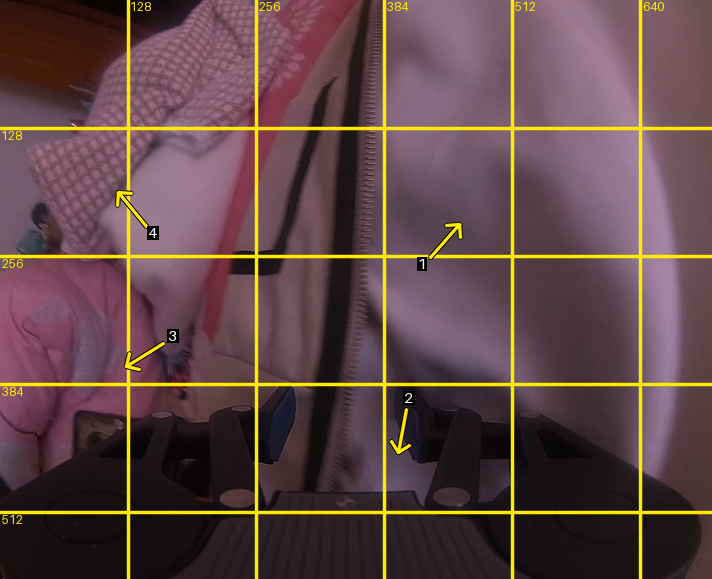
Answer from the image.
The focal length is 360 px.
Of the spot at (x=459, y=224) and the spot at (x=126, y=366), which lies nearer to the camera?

spot at (x=459, y=224)

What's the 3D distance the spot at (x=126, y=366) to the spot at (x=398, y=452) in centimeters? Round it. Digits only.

33

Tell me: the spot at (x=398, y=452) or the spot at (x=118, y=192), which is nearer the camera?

spot at (x=398, y=452)

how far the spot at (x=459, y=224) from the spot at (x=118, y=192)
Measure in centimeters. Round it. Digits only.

32

